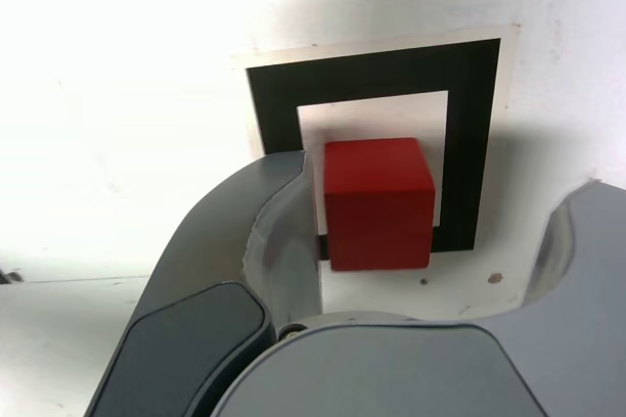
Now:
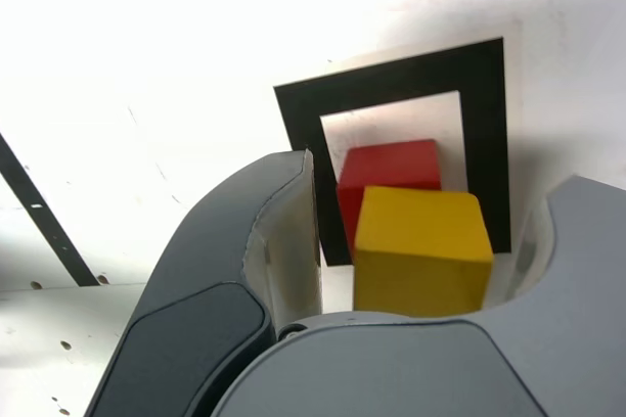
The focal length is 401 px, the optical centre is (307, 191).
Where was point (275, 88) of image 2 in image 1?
[248, 70]
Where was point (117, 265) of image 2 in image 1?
[35, 260]
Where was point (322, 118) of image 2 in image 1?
[300, 108]
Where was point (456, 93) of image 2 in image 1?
[445, 93]
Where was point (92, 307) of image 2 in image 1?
[1, 308]
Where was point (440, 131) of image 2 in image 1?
[423, 129]
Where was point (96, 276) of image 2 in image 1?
[6, 273]
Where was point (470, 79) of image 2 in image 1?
[461, 78]
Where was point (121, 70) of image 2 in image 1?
[47, 31]
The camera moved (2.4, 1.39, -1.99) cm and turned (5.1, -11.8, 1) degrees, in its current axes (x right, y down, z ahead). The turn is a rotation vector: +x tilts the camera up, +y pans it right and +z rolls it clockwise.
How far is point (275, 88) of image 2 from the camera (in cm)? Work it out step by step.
Match in image 1: (248, 70)
Lens distortion: small
Corrected for the turn = (248, 70) rotated by (-5.1, 11.8, -1) degrees = (330, 109)
Parallax in x = 330 - 275 = 55 px
Pixels from centre = 330 - 307 = 23 px
Depth = (focal length * move right - pixels from centre * move ahead) / parallax = (401 * 2.4 - 23 * (-1.99)) / 55 = (962.4 - (-45.77)) / 55 = 1008.17 / 55 = 18.3 cm
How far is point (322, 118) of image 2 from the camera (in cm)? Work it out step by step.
Match in image 1: (300, 108)
Lens distortion: small
Corrected for the turn = (300, 108) rotated by (-5.1, 11.8, -1) degrees = (382, 143)
Parallax in x = 382 - 322 = 60 px
Pixels from centre = 382 - 307 = 75 px
Depth = (focal length * move right - pixels from centre * move ahead) / parallax = (401 * 2.4 - 75 * (-1.99)) / 60 = (962.4 - (-149.25)) / 60 = 1111.65 / 60 = 18.5 cm
